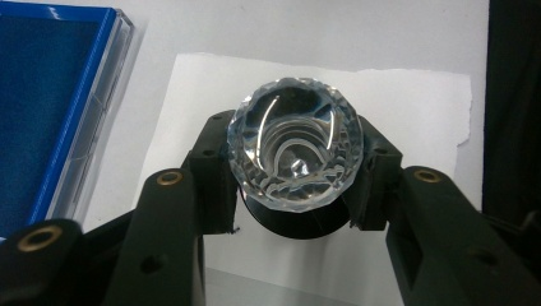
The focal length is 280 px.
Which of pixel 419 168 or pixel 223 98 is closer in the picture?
pixel 419 168

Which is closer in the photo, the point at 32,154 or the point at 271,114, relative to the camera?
the point at 271,114

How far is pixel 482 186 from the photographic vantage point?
11.6 cm

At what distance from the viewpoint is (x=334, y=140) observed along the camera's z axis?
3.58 inches

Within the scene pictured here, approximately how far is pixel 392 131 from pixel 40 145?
170mm

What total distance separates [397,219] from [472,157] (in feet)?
0.220

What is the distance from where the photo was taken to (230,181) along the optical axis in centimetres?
8.8

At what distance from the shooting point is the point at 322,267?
0.387ft

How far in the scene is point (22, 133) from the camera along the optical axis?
0.139 meters

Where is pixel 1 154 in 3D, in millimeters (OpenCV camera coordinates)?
(-135, 1, 138)

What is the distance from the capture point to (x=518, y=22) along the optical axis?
0.431 feet

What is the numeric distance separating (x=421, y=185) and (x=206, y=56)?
0.125 meters

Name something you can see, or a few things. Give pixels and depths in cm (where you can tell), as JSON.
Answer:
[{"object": "clear faceted crystal ball", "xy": [295, 149]}, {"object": "small white paper sheet", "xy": [408, 115], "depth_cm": 12.7}]

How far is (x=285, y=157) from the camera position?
3.62 inches

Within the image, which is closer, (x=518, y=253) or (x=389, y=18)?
(x=518, y=253)

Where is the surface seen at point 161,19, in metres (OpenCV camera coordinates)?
(-0.064, -0.079, 0.162)

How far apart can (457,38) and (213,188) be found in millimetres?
135

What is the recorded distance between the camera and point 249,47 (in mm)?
149
